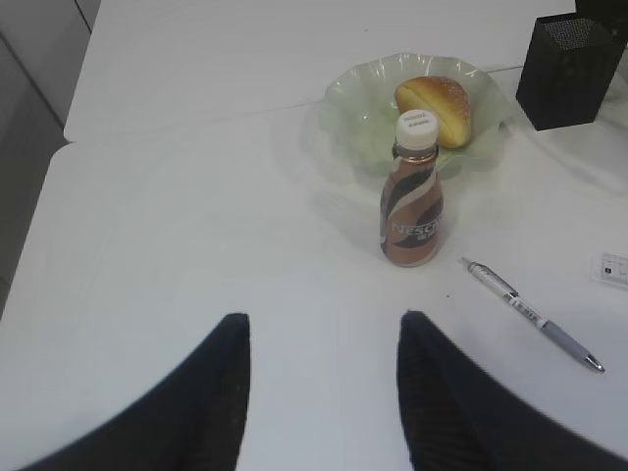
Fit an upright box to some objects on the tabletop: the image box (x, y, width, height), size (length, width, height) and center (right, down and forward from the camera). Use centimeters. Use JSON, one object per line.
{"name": "brown plastic bottle", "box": [380, 110, 64, 157], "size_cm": [4.5, 4.1, 16.3], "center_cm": [8.5, -2.6, 42.2]}

